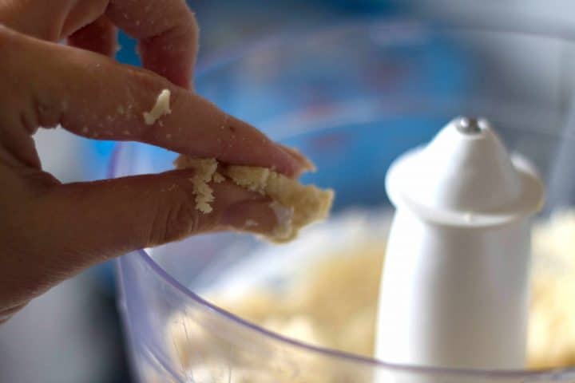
Query: Would you say the white plastic cone is behind the flour speck on skin at x=158, y=108, depth-wise, from the camera's view?
Result: yes
Query: Would you say the surface at x=217, y=288 is behind the surface at x=176, y=195, depth-wise, from the camera's view?
Result: yes
Query: If I'm looking through this camera, how far away is the pinched dough at x=263, y=183? No need to be exact.
Result: around 338 mm
Query: What's the 3D distance the pinched dough at x=263, y=183 to the flour speck on skin at x=158, y=108? No need to be exact.
Result: around 47 mm
Query: Estimate depth: the surface at x=217, y=219. No need to be exact.
Result: around 329 mm
Query: Camera-to-surface at x=57, y=191 range? No need to be exact.
Result: around 299 mm
